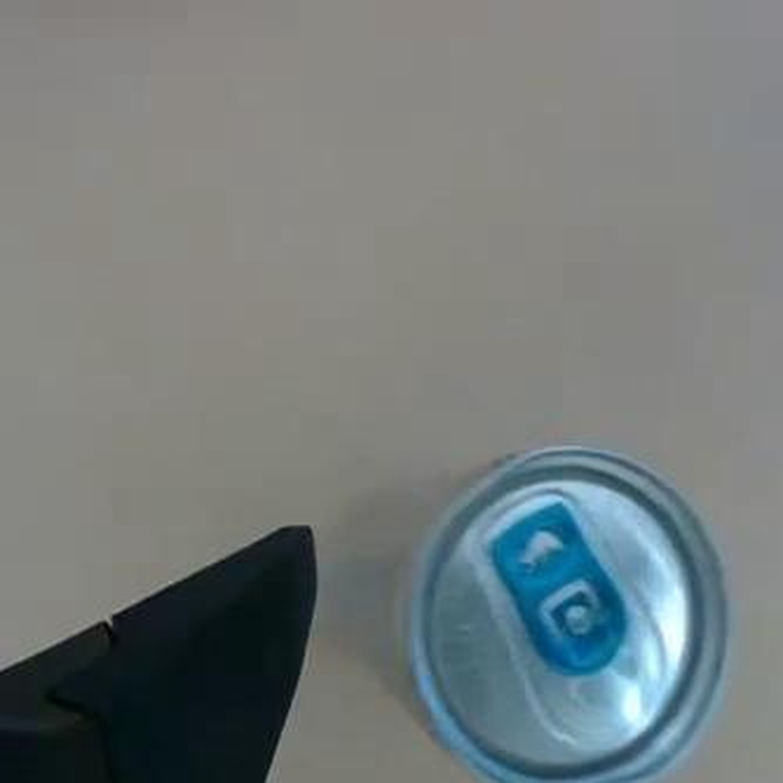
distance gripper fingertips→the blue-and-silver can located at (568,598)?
approximately 0.005 meters
